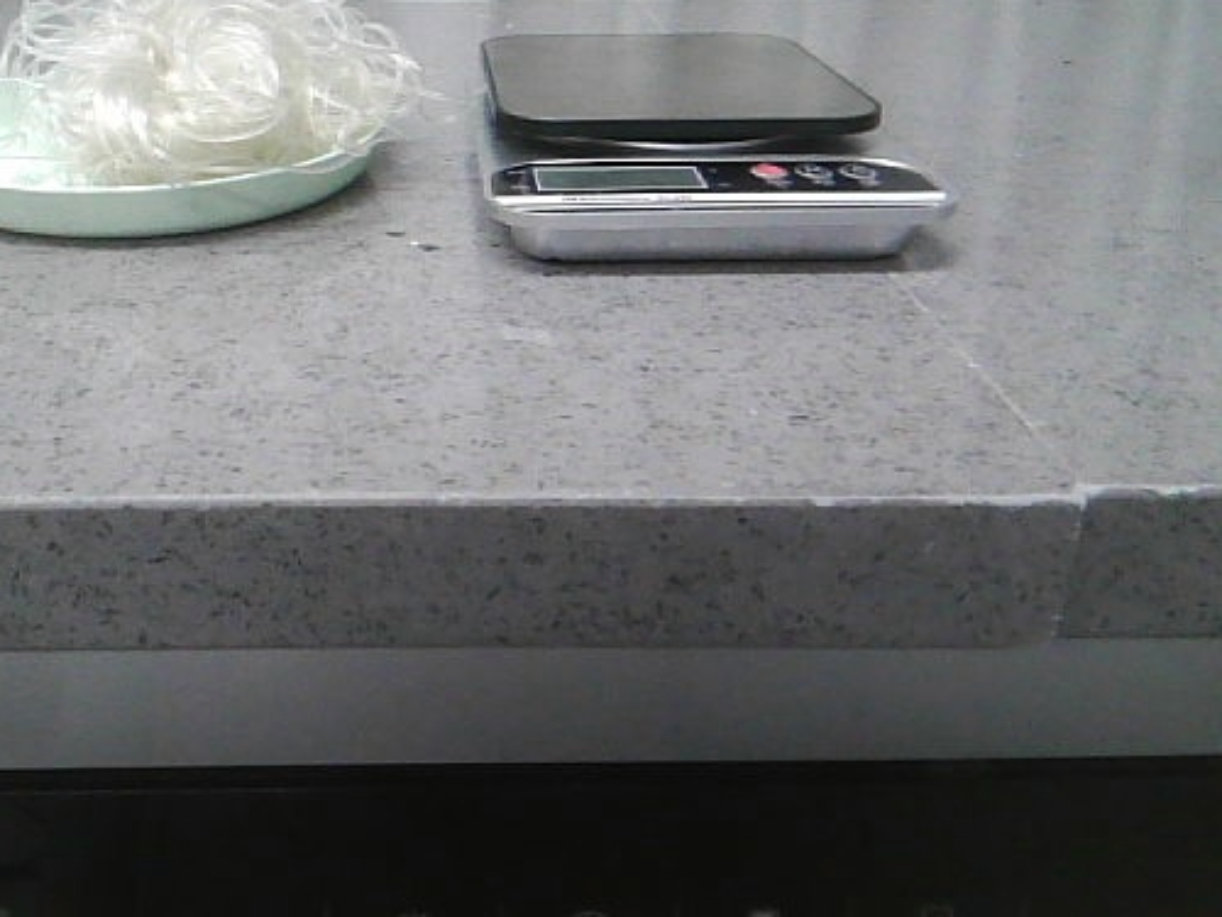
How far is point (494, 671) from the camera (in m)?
0.297
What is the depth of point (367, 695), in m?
0.299
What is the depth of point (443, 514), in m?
0.260
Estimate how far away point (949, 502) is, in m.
0.260
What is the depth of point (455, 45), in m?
0.857
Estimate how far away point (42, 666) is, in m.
0.297
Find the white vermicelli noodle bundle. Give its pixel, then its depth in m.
(257, 55), 0.396 m
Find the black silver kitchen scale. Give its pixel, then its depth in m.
(607, 147), 0.420 m
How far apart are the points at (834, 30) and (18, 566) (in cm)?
74.3
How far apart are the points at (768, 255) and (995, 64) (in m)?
0.603
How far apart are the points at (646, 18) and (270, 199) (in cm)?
51.5
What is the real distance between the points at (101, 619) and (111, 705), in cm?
4.3
